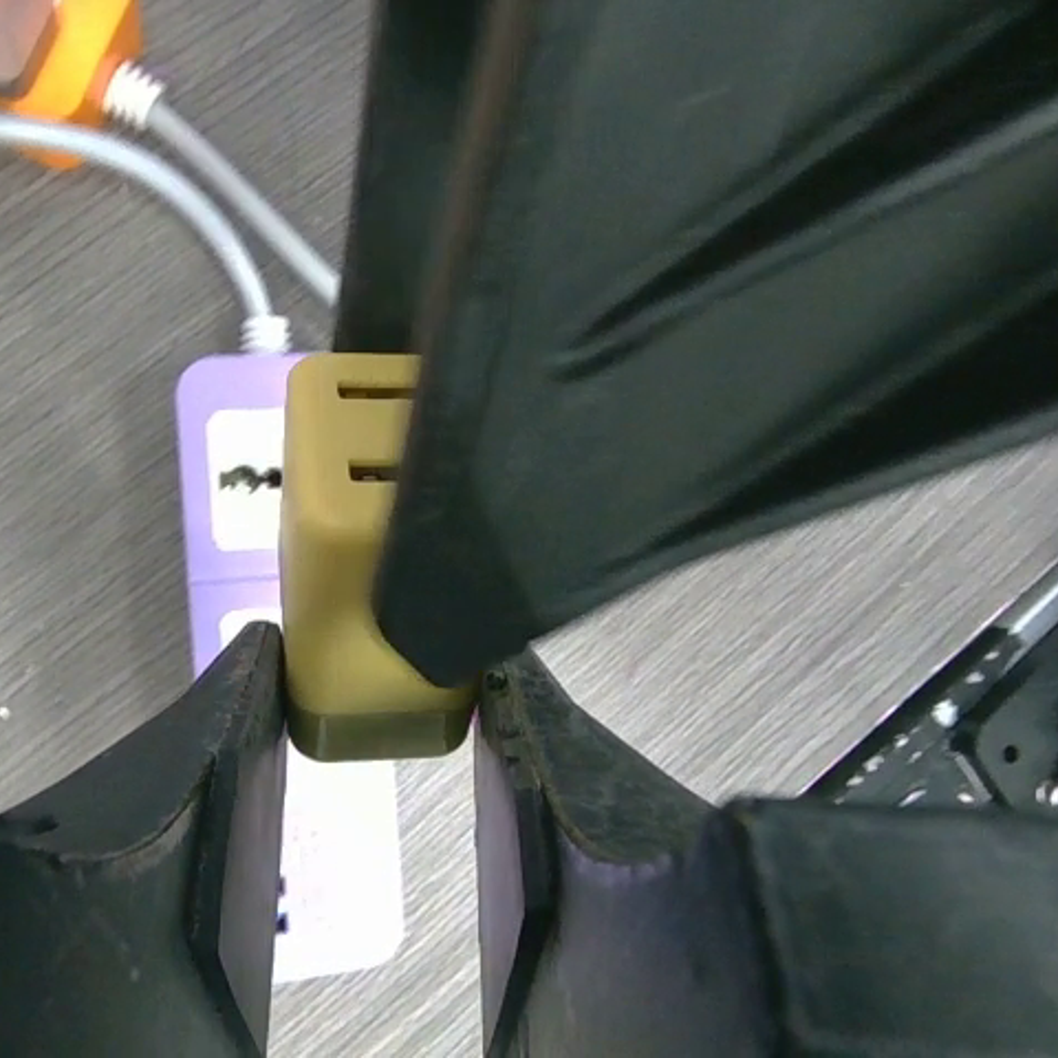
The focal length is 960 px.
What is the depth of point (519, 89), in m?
0.06
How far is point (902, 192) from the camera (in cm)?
6.5
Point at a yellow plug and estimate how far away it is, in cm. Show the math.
Pixel: (373, 715)
Edges: (359, 356), (384, 756)
Span in pixels = √((384 - 359)² + (756 - 356)²) = 401 px
Actual span ≈ 5.3 cm
Distance from the camera = focal length · actual span / span in pixels = 960 · 5.3 / 401 = 12.7 cm
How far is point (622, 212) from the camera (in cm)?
6.9
